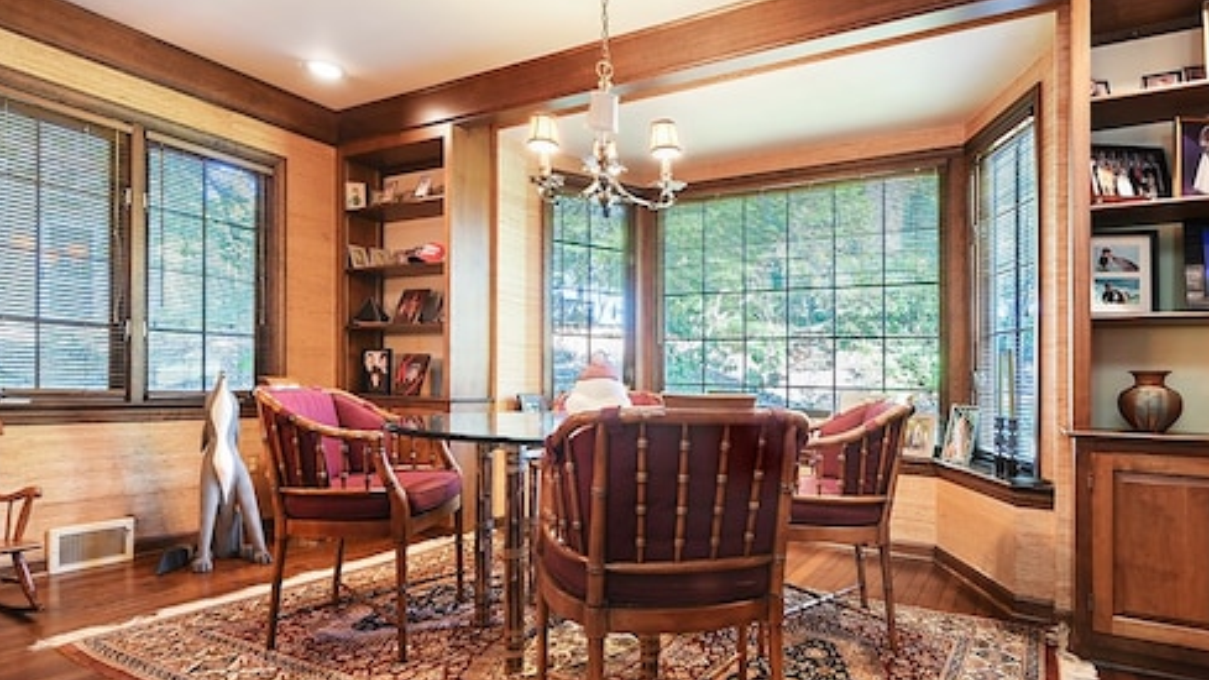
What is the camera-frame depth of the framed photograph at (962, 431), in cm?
374.9
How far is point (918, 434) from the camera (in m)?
4.043
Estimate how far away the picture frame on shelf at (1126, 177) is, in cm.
259.8
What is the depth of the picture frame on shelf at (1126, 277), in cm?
261.9
